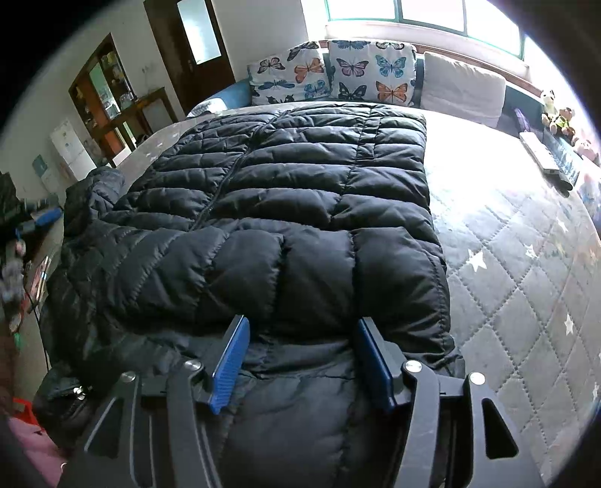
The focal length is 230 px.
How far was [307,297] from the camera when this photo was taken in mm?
115

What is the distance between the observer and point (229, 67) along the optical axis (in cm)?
135.6

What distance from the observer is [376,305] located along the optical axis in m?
0.11

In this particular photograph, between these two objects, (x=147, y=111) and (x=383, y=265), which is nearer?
(x=383, y=265)

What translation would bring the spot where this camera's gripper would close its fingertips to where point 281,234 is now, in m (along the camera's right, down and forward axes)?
(-0.013, -0.052, 0.014)

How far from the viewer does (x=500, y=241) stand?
0.16 metres

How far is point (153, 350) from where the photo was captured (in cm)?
10.7

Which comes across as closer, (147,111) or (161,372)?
(161,372)

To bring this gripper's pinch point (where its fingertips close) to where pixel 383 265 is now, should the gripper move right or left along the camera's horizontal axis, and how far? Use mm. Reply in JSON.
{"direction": "right", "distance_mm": 40}

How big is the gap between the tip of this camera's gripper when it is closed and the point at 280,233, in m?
0.06

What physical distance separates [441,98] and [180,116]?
2345 mm

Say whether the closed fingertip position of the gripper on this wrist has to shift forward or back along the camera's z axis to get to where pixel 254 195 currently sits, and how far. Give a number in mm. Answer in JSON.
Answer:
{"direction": "forward", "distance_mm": 65}

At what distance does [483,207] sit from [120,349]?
1.081ft

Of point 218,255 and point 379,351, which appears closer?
point 379,351

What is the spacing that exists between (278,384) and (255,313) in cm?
3.9

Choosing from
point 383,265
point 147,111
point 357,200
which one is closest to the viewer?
point 383,265

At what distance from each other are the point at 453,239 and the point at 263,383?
0.18 m

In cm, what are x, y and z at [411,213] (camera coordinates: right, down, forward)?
(7.7, -3.2, 14.7)

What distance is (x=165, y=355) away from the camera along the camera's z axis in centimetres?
10.6

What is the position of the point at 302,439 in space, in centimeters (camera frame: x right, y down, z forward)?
(0.1, 7.4, 7.5)

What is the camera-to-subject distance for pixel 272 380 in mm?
101

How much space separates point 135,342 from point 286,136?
0.26 m

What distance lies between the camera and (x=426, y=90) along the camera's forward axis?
3.036ft

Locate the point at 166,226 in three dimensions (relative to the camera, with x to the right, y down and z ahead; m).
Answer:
(-0.136, -0.034, 0.205)

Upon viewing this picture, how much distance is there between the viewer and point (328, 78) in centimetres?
109.8

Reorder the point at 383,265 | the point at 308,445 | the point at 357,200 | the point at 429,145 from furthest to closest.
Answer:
the point at 429,145 → the point at 357,200 → the point at 383,265 → the point at 308,445

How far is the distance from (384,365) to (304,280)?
0.06 meters
